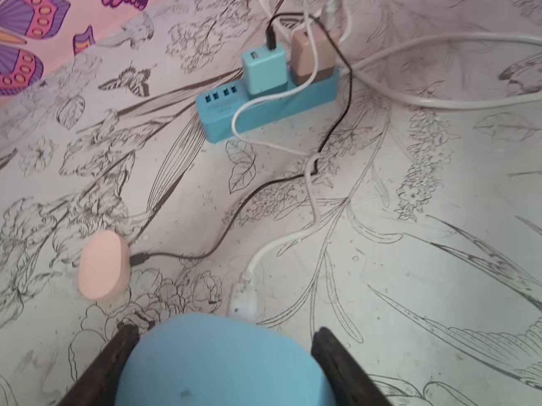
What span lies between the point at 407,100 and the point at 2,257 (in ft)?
1.49

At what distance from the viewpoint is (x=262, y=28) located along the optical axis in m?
0.41

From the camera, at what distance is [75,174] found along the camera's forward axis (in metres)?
0.30

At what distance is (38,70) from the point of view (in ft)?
1.39

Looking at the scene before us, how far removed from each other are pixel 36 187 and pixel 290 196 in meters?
0.31

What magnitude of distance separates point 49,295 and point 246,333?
0.27 meters

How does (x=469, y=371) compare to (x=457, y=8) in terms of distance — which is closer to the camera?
(x=469, y=371)

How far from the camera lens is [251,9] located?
434 millimetres

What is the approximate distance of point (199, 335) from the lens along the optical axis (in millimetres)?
79

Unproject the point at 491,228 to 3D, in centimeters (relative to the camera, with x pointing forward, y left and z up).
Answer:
(25.3, -17.0, -1.7)

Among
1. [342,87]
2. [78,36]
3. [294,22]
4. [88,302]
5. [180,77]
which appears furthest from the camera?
[78,36]

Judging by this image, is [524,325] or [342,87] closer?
[524,325]

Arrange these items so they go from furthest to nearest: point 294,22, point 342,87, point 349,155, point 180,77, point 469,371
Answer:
point 294,22 → point 180,77 → point 342,87 → point 349,155 → point 469,371

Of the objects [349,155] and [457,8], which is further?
[457,8]

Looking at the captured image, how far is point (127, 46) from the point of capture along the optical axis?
42.2 centimetres

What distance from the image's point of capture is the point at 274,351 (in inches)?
3.13

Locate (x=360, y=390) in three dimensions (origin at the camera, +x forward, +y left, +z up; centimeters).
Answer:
(7.3, -2.0, -4.1)

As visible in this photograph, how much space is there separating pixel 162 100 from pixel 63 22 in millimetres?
274

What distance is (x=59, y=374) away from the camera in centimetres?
21.2

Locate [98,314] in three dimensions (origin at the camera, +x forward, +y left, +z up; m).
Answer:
(0.232, 0.154, -0.093)

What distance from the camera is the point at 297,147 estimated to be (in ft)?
0.99

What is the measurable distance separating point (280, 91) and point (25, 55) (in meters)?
0.45

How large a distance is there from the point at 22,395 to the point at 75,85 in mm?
383
